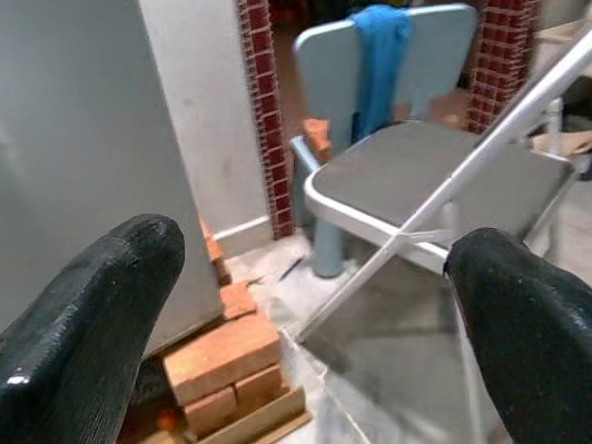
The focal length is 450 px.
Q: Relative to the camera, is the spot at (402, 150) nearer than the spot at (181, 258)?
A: No.
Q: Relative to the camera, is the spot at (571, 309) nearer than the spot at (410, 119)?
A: Yes.
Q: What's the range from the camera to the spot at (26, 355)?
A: 5.5 cm, roughly.
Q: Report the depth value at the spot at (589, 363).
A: I'd say 6.3 cm.
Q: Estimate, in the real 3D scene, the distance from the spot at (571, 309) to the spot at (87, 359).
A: Around 7.1 cm, point to point.
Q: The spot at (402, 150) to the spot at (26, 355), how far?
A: About 88.2 cm.
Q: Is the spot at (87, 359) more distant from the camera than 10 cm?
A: No.
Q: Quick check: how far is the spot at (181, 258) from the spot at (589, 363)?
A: That's roughly 8.0 cm.
